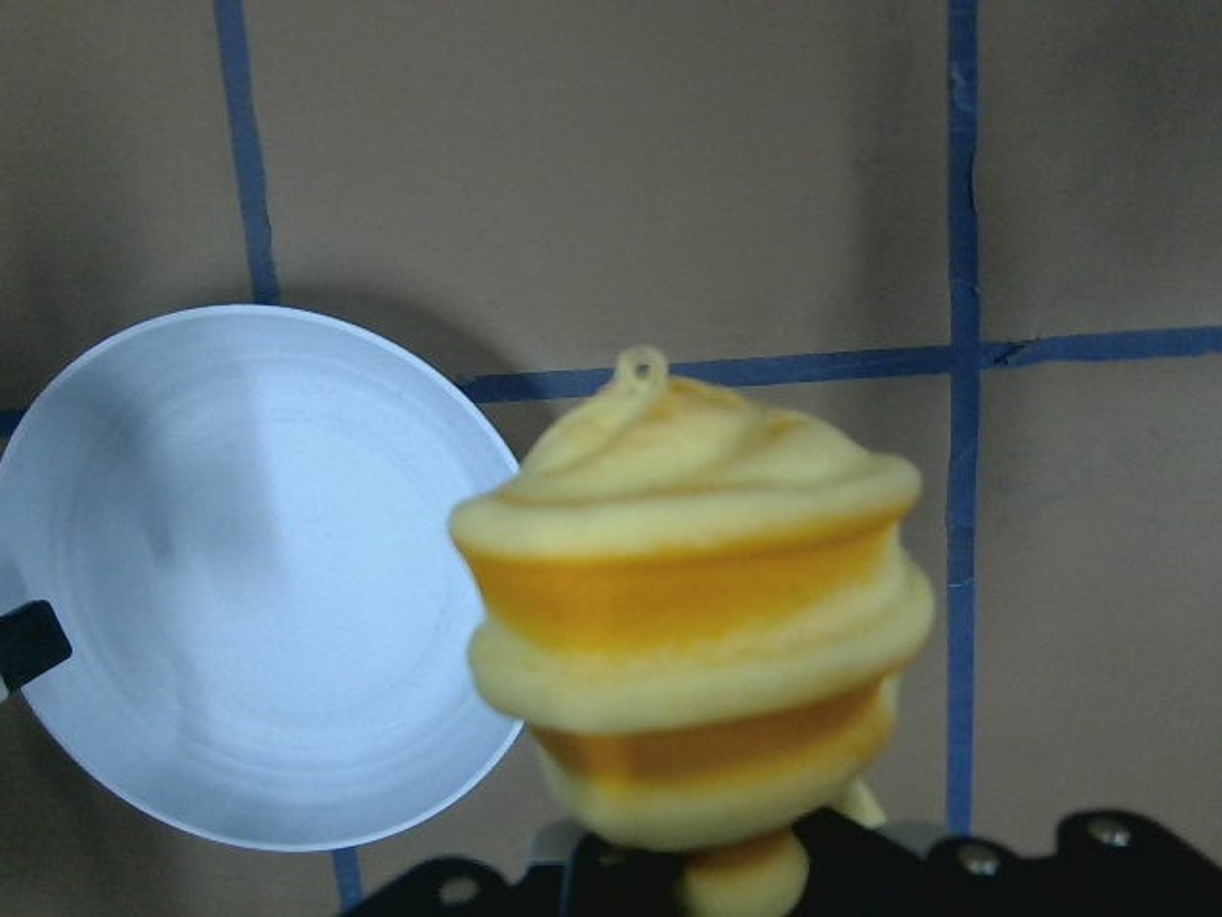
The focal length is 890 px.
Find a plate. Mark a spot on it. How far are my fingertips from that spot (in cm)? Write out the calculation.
Where the fingertips would meet: at (680, 778), depth ≈ 16.0 cm
Plate: at (231, 488), depth ≈ 32.6 cm
Ahead = object depth − fingertip depth = 32.6 − 16.0 = 16.6 cm
Right of the fingertips ≈ -15.2 cm
Down from the fingertips ≈ -4.7 cm
Straight-line distance = √(ahead² + right² + down²) = √(16.6² + (-15.2)² + (-4.7)²) = 23.0 cm
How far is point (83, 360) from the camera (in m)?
0.290
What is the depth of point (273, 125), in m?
0.303
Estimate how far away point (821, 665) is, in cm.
9.9
